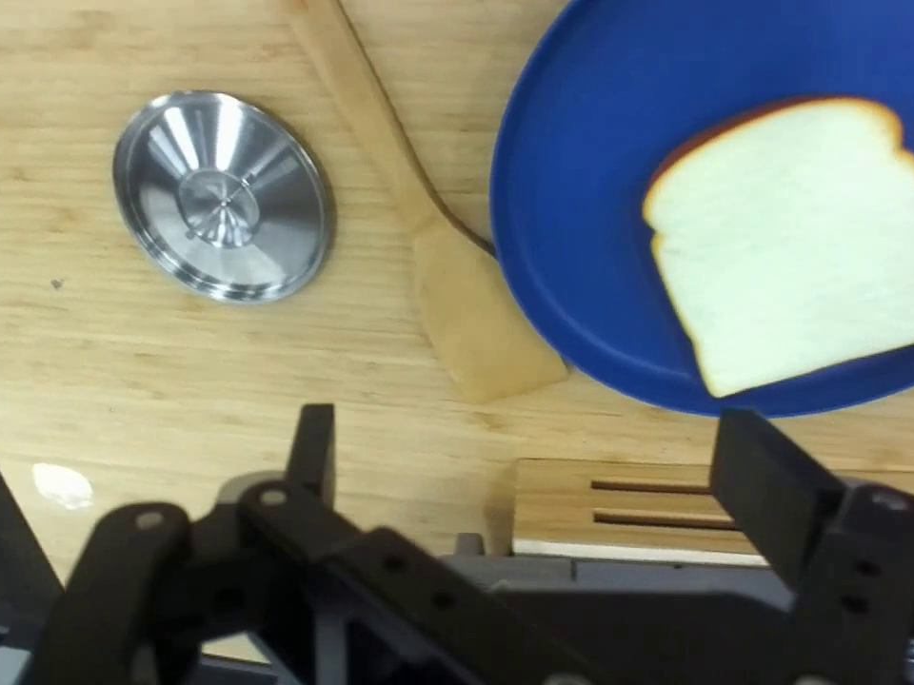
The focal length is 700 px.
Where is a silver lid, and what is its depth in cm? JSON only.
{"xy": [215, 174], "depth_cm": 35.9}
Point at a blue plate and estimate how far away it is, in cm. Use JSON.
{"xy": [647, 68], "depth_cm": 29.4}
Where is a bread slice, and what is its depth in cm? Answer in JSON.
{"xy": [786, 201], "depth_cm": 29.7}
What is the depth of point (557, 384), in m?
0.41
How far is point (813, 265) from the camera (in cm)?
31.1
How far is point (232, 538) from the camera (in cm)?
11.2
